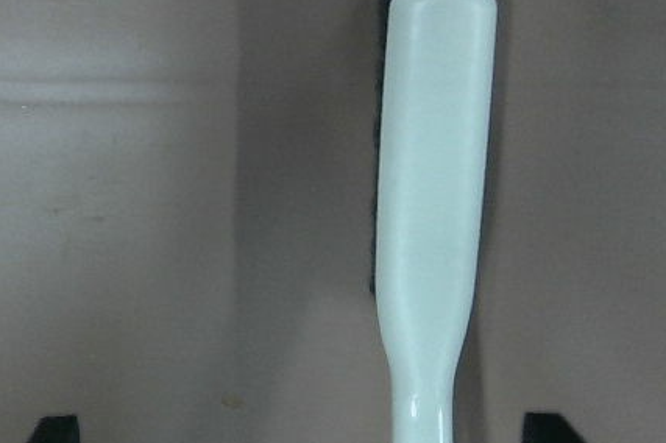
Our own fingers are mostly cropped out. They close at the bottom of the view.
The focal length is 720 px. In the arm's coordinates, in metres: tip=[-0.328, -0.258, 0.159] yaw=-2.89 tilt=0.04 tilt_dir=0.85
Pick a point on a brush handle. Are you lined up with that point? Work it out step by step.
Brush handle: pixel (434, 261)
Where the gripper would land: (292, 241)
Offset right in the picture ≈ 0.054 m
Offset up in the picture ≈ 0.006 m (measured parallel to the ground, though from here the point appears below the landing spot)
Picture right, in the arm's axes = (cos(yaw), sin(yaw)) = (cos(-2.89), sin(-2.89)) = (-0.969, -0.249)
Picture up, in the arm's axes = (-sin(yaw), cos(yaw)) = (0.249, -0.969)
Move = offset right × picture right + offset up × picture up = 0.054 × (-0.969, -0.249) + 0.006 × (0.249, -0.969) = (-0.051, -0.019) m
Target = tip + move = (-0.328, -0.258) + (-0.051, -0.019) = (-0.379, -0.277) m
Distance to move = √((-0.051)² + (-0.019)²) = 0.054 m
Lined up (within 0.02 m)? 0.054 ≥ 0.02, so no
